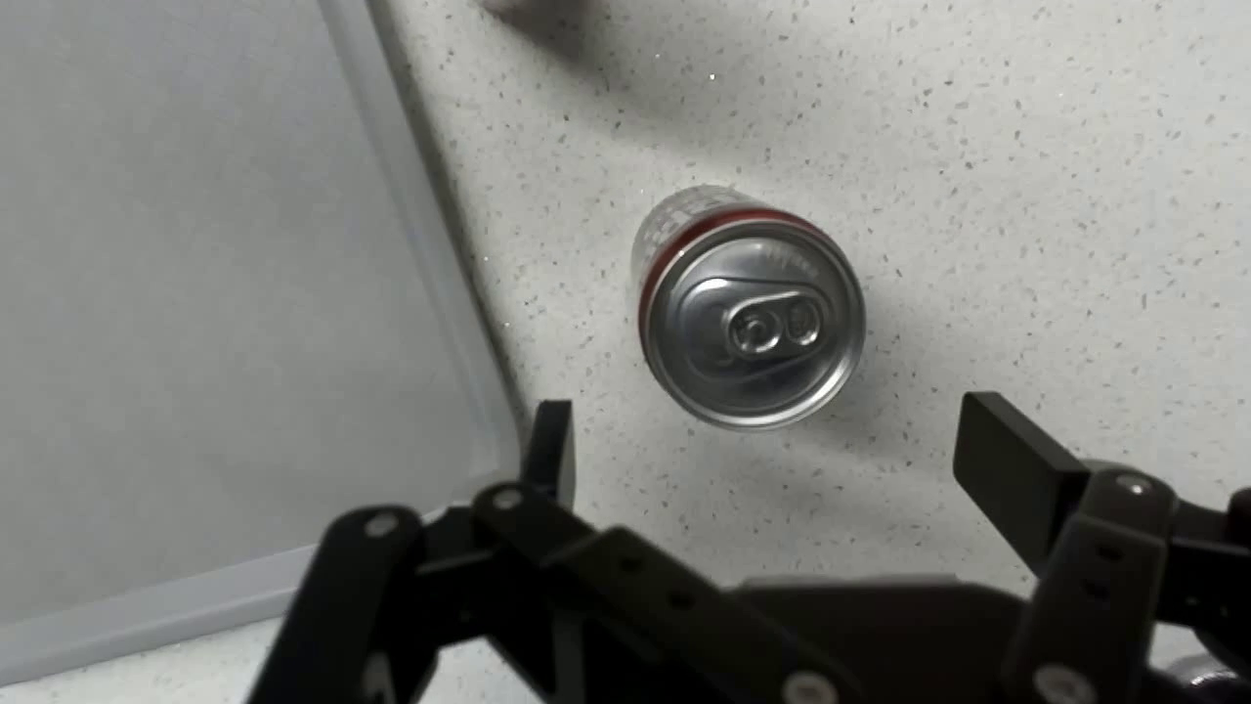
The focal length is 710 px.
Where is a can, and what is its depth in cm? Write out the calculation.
Position in the image: (749, 296)
Endpoints: (699, 417), (782, 212)
Apparent size = √((782 − 699)² + (417 − 212)²) = 221 px
Real size ≈ 5.5 cm
Distance = focal length × real size ÷ apparent size = 710 × 5.5 ÷ 221 = 17.7 cm
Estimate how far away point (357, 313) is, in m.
0.274
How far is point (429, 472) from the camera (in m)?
0.294
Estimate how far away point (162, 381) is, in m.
0.280
